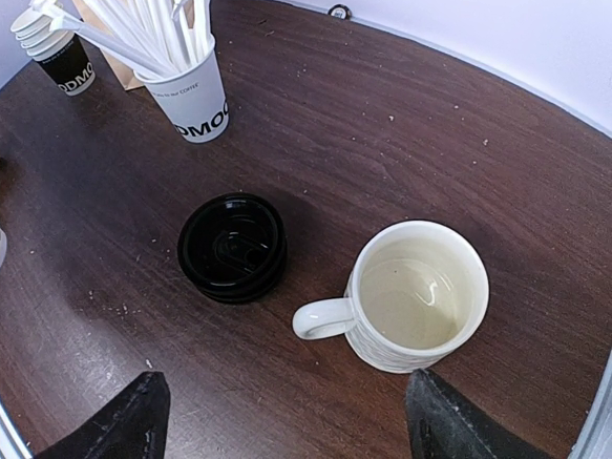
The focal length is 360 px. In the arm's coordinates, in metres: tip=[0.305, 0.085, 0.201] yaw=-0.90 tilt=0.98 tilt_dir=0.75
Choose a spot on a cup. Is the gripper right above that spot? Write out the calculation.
Cup: pixel (190, 97)
Where the gripper would land: (316, 400)
Offset right in the picture ≈ -0.106 m
Offset up in the picture ≈ 0.267 m
Picture right, in the arm's axes = (cos(yaw), sin(yaw)) = (cos(-0.90), sin(-0.90)) = (0.622, -0.783)
Picture up, in the arm's axes = (-sin(yaw), cos(yaw)) = (0.783, 0.622)
Move = offset right × picture right + offset up × picture up = -0.106 × (0.622, -0.783) + 0.267 × (0.783, 0.622) = (0.143, 0.249) m
Goal = tip + move = (0.305, 0.085) + (0.143, 0.249) = (0.448, 0.334) m
Distance to move = √(0.143² + 0.249²) = 0.287 m
Lined up (within 0.02 m)? 0.287 ≥ 0.02, so no
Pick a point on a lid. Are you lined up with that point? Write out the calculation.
Lid: pixel (232, 246)
Where the gripper would land: (316, 400)
Offset right in the picture ≈ -0.064 m
Offset up in the picture ≈ 0.126 m
Picture right, in the arm's axes = (cos(yaw), sin(yaw)) = (cos(-0.90), sin(-0.90)) = (0.622, -0.783)
Picture up, in the arm's axes = (-sin(yaw), cos(yaw)) = (0.783, 0.622)
Move = offset right × picture right + offset up × picture up = -0.064 × (0.622, -0.783) + 0.126 × (0.783, 0.622) = (0.059, 0.128) m
Goal = tip + move = (0.305, 0.085) + (0.059, 0.128) = (0.364, 0.213) m
Distance to move = √(0.059² + 0.128²) = 0.141 m
Lined up (within 0.02 m)? 0.141 ≥ 0.02, so no
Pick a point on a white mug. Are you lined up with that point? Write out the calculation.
White mug: pixel (415, 304)
Where the gripper would land: (316, 400)
Offset right in the picture ≈ 0.086 m
Offset up in the picture ≈ 0.072 m
Picture right, in the arm's axes = (cos(yaw), sin(yaw)) = (cos(-0.90), sin(-0.90)) = (0.622, -0.783)
Picture up, in the arm's axes = (-sin(yaw), cos(yaw)) = (0.783, 0.622)
Move = offset right × picture right + offset up × picture up = 0.086 × (0.622, -0.783) + 0.072 × (0.783, 0.622) = (0.110, -0.023) m
Goal = tip + move = (0.305, 0.085) + (0.110, -0.023) = (0.415, 0.062) m
Distance to move = √(0.110² + (-0.023)²) = 0.112 m
Lined up (within 0.02 m)? 0.112 ≥ 0.02, so no
